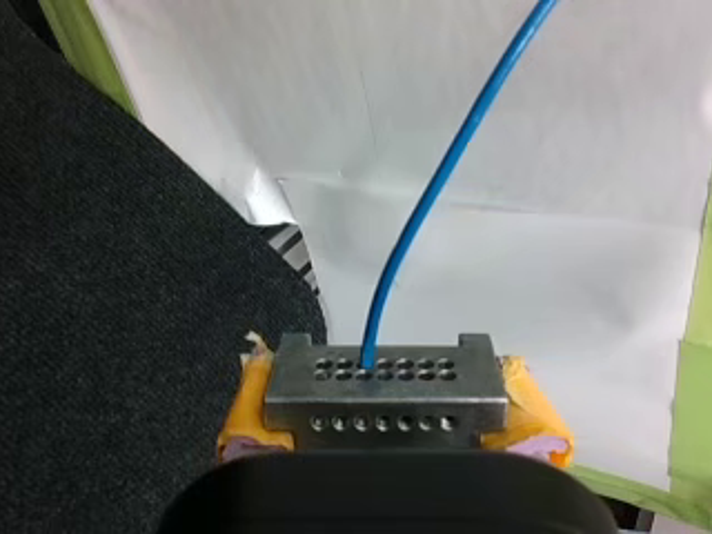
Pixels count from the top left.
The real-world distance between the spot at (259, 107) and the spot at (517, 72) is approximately 17.9 cm.
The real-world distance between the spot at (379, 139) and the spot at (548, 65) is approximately 11.6 cm.
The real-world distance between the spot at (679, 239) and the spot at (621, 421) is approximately 13.4 cm.
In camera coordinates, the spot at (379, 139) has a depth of 39.7 cm.
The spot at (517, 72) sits 32.1 cm from the camera.
